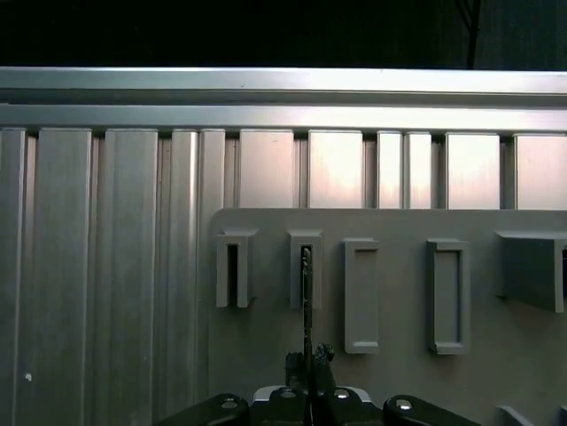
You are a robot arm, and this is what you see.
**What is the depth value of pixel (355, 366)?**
Depth: 7.6in.

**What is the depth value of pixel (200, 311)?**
Depth: 7.8in.

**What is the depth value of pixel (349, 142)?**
Depth: 7.9in.

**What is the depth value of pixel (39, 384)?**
Depth: 7.9in.

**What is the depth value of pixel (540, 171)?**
Depth: 7.9in.

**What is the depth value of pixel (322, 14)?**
Depth: 40.5in.

